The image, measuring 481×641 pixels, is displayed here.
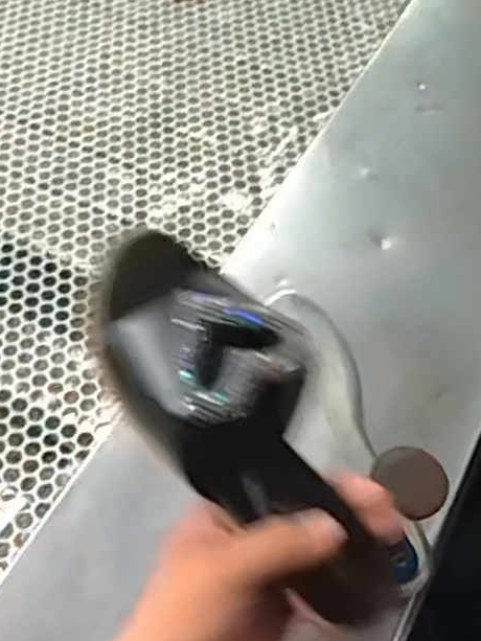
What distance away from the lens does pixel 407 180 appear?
2.400ft

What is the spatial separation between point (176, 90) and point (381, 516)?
57.9 cm

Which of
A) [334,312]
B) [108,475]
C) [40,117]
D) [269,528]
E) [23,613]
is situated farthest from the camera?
[40,117]

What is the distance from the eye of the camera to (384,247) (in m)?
0.691

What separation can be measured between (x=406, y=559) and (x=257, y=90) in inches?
20.50

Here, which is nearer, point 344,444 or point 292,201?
point 344,444

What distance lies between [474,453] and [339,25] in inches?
21.39

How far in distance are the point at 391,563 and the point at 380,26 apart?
62.8 cm

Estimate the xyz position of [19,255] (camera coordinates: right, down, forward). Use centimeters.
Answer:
(-19.5, -5.7, 69.6)

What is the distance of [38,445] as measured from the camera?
1.925 feet

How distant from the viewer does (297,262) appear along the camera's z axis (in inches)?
26.67

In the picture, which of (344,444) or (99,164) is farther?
(99,164)

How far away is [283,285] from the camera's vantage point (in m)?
0.646

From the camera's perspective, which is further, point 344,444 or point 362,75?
point 362,75

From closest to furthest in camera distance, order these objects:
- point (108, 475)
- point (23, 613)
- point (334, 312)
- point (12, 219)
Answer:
point (23, 613), point (108, 475), point (334, 312), point (12, 219)

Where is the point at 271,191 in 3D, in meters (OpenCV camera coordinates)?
(0.027, -0.116, 0.742)

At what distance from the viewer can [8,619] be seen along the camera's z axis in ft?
1.532

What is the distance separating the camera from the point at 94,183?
74.7cm

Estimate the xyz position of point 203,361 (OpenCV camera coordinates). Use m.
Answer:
(-0.017, 0.019, 0.359)

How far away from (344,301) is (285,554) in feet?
1.045

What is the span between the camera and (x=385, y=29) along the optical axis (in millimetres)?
908

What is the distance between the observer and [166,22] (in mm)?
905

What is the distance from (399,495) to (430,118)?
453 mm
